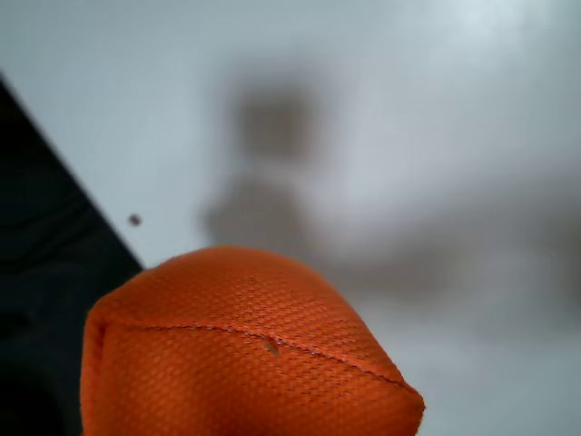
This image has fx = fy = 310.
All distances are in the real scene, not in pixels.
Q1. What's the distance between the spot at pixel [236, 235] and the spot at pixel [496, 374]?
A1. ~8.6 inches

Q2. Which is farther away in this picture, the spot at pixel [572, 239] or the spot at pixel [497, 362]?
A2. The spot at pixel [497, 362] sits farther back.

Q3. What's the distance to the spot at pixel [264, 240] from the camera position?
A3. Approximately 8.7 inches.

